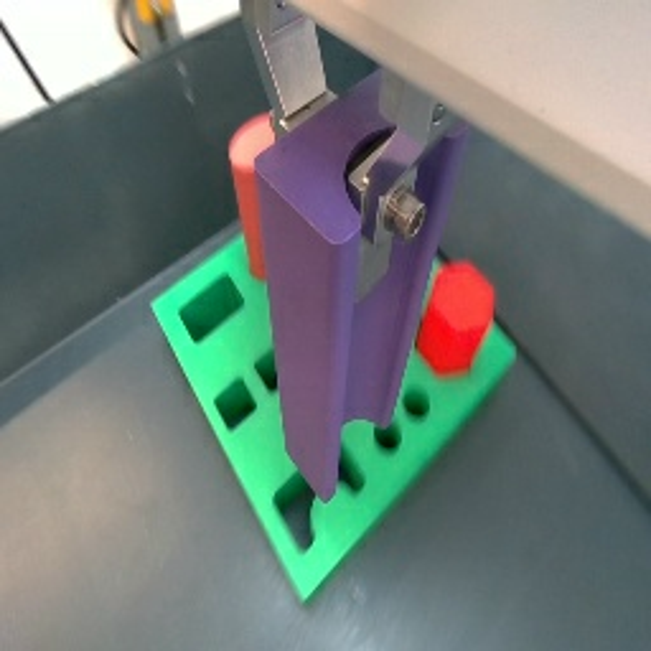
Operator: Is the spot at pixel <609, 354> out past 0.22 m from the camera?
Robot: Yes.
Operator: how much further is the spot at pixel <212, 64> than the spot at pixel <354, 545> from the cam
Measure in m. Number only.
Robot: 0.091
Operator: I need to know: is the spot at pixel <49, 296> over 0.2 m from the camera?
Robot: Yes.
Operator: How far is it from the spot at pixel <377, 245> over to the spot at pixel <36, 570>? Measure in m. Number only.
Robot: 0.351
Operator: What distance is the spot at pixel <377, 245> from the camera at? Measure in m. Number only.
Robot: 0.128
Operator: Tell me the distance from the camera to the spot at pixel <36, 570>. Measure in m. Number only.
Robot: 0.316
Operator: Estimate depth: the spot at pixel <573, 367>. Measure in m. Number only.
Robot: 0.359
